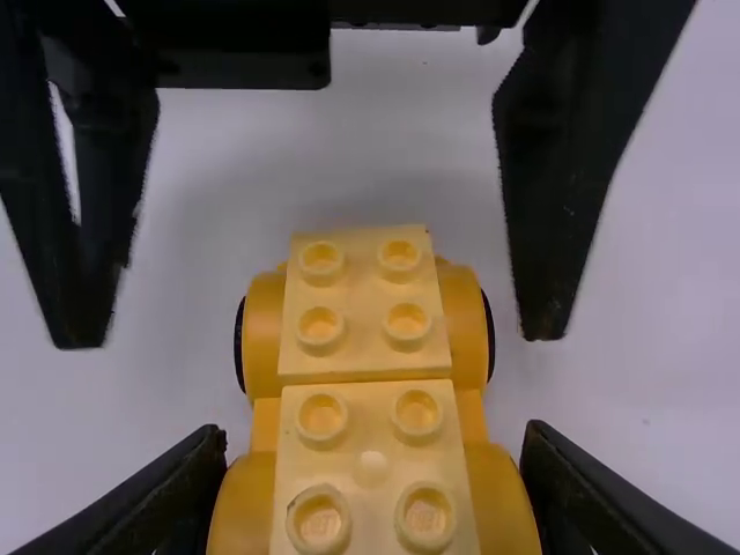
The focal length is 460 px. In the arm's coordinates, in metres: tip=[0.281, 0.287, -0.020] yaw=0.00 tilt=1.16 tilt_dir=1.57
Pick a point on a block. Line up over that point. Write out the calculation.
Block: pixel (371, 471)
Going straight down, the gripper lands at: (374, 448)
Gap right in the image: about -0.001 m
Gap up in the image: about -0.011 m
Image right, in the arm's axes = (cos(yaw), sin(yaw)) = (cos(0.00), sin(0.00)) = (1.000, 0.000)
Image up, in the arm's axes = (-sin(yaw), cos(yaw)) = (0.000, 1.000)
Move = gap right * image right + gap up * image up = -0.001 * (1.000, 0.000) + (-0.011) * (0.000, 1.000) = (-0.001, -0.011) m
New position = tip + move = (0.281, 0.287) + (-0.001, -0.011) = (0.280, 0.276) m
Distance to move = sqrt((-0.001)^2 + (-0.011)^2) = 0.011 m
Lined up before moving (within 0.02 m)? 0.011 < 0.02, so yes
